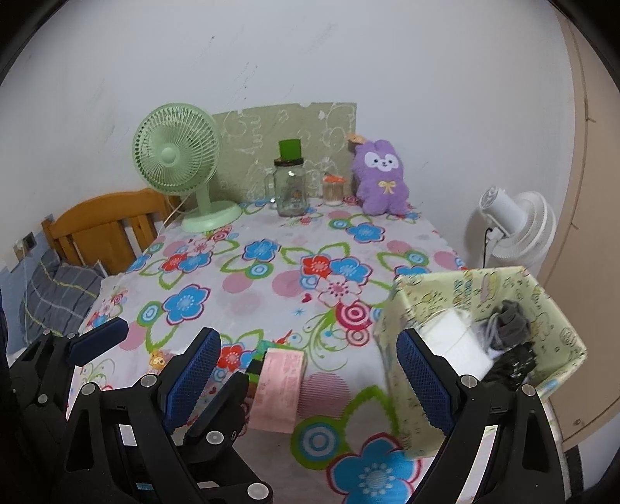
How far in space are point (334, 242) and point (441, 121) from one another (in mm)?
536

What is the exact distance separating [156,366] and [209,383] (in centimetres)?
6.4

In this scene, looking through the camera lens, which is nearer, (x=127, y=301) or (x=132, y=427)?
(x=132, y=427)

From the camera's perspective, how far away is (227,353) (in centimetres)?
27.1

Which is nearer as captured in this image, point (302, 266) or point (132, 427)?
point (132, 427)

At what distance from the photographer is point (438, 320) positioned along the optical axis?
0.212m

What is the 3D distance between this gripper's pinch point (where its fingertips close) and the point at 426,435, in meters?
0.134

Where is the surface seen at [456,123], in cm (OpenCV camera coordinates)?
(46.6, -44.7, 54.2)

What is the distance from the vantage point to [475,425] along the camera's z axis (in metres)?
0.044

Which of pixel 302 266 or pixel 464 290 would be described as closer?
pixel 464 290

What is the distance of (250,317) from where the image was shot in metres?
0.320

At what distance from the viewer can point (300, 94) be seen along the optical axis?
530mm

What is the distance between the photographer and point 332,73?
0.491 metres

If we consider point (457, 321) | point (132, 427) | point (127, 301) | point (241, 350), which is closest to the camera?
point (132, 427)

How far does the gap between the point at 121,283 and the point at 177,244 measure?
0.554 feet

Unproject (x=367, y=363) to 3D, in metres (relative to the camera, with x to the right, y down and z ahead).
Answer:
(0.067, 0.111, 0.250)

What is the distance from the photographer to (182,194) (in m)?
0.486

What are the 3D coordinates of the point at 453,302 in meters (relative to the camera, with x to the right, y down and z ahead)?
(0.162, 0.041, 0.228)

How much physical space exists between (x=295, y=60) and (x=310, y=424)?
76.0cm

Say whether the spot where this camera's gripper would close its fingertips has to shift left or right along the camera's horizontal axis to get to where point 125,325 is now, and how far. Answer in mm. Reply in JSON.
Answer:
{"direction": "left", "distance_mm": 138}

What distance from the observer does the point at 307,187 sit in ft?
2.259

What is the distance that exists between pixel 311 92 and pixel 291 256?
464mm

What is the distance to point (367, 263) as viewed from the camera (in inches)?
16.08

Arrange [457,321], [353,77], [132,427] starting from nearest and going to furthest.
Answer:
[132,427] → [457,321] → [353,77]

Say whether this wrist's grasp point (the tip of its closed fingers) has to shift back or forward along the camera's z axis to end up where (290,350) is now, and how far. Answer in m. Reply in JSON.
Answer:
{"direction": "forward", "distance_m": 0.115}

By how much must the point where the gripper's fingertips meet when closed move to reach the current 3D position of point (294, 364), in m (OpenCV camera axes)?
(-0.015, 0.063, 0.097)

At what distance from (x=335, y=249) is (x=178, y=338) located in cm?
31.4
